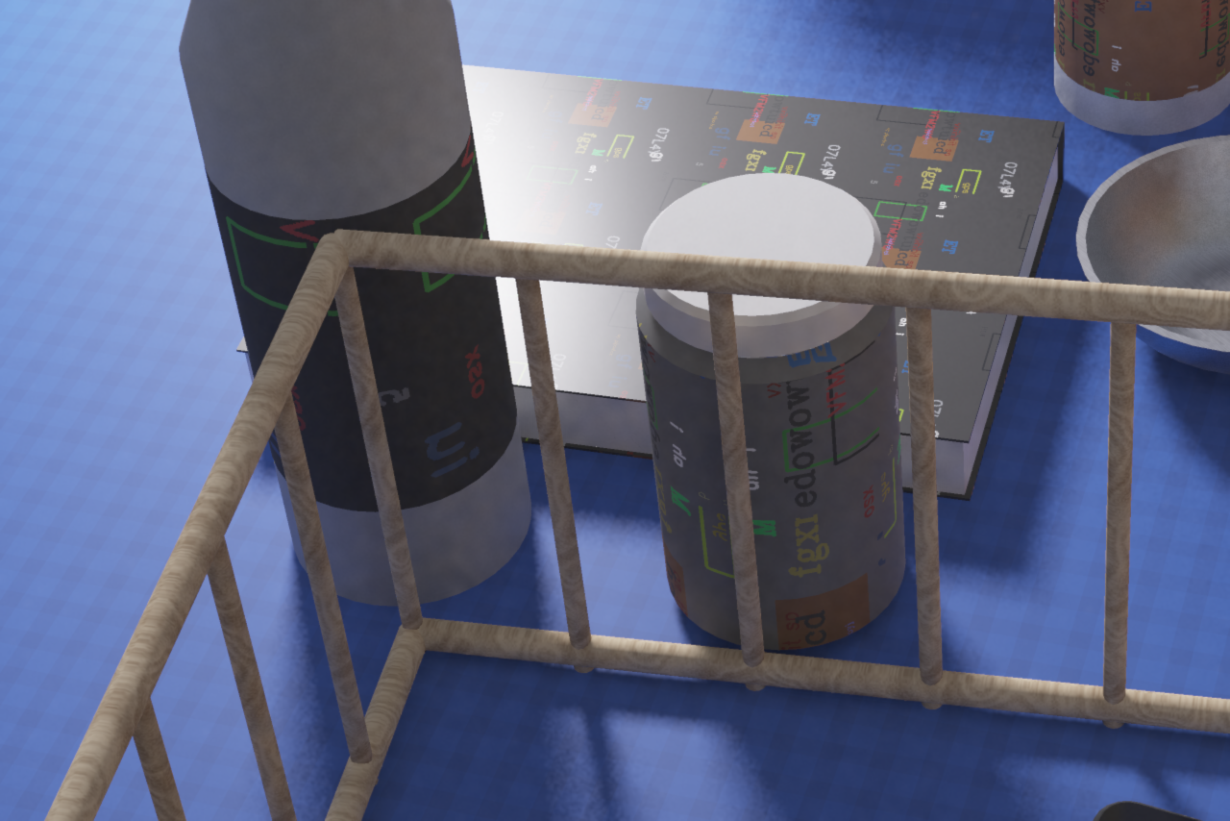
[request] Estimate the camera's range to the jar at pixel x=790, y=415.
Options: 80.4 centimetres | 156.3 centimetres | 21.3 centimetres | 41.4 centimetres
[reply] 80.4 centimetres
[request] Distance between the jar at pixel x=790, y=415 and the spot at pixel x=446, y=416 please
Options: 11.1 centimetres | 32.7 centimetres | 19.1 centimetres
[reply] 11.1 centimetres
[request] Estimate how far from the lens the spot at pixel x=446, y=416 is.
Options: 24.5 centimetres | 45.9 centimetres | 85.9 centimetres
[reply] 85.9 centimetres
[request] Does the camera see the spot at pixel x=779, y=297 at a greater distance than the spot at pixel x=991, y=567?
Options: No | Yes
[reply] No
